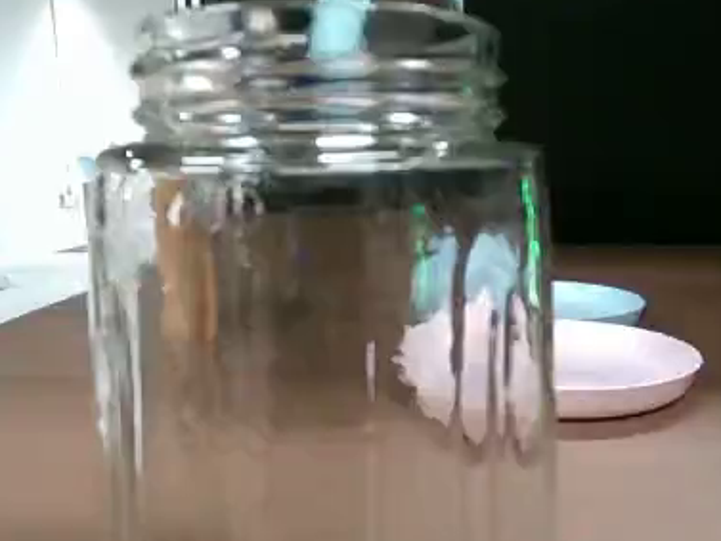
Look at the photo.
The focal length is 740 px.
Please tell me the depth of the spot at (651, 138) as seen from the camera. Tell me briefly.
Roughly 116.4 cm from the viewpoint.
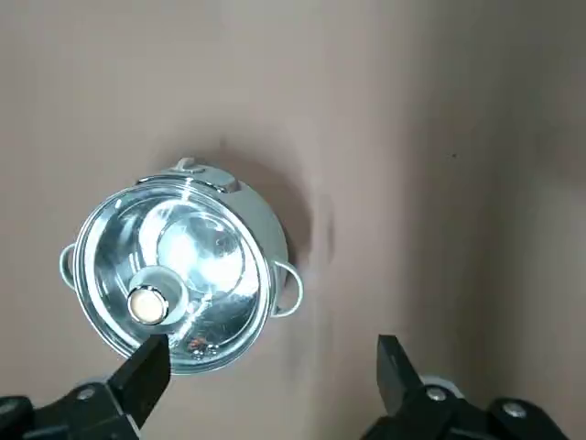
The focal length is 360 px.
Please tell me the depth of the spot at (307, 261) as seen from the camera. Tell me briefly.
Roughly 54.0 cm from the viewpoint.
